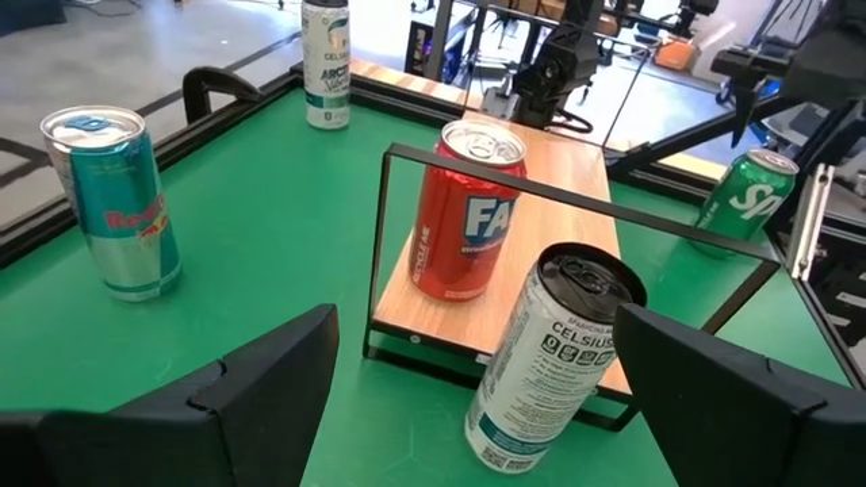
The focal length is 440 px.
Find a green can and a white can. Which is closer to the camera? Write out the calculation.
Green can: pixel (753, 190), depth ≈ 47.6 cm
White can: pixel (338, 75), depth ≈ 54.1 cm
Comparison: 47.6 < 54.1
Closer to the camera: green can
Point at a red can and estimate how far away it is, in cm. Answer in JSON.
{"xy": [464, 204], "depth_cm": 26.5}
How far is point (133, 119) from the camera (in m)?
0.28
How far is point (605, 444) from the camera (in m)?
0.32
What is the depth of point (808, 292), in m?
0.53
